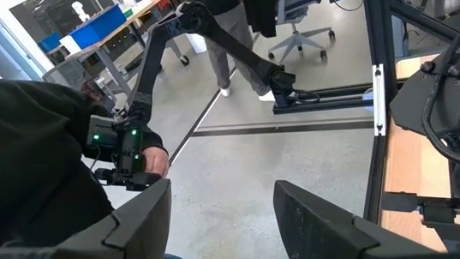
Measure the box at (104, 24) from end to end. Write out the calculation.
True size ≈ 64.8 cm
Edges: (76, 43), (122, 12)
Size in the image = sqrt((122 - 76)^2 + (43 - 12)^2) = 55 px
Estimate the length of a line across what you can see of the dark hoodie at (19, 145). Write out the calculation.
True size ≈ 27.9 cm
Edges: (19, 81), (19, 241)
Size in the image = 241 - 81 = 160 px
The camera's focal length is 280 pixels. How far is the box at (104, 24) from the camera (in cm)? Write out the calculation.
Depth = focal length * true size / size in the image = 280 * 64.8 / 55 = 329.9 cm
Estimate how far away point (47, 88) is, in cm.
54.4
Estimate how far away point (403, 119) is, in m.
0.269
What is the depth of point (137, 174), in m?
0.455
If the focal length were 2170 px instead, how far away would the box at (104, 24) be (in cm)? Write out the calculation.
Depth = focal length * true size / size in the image = 2170 * 64.8 / 55 = 2556.7 cm
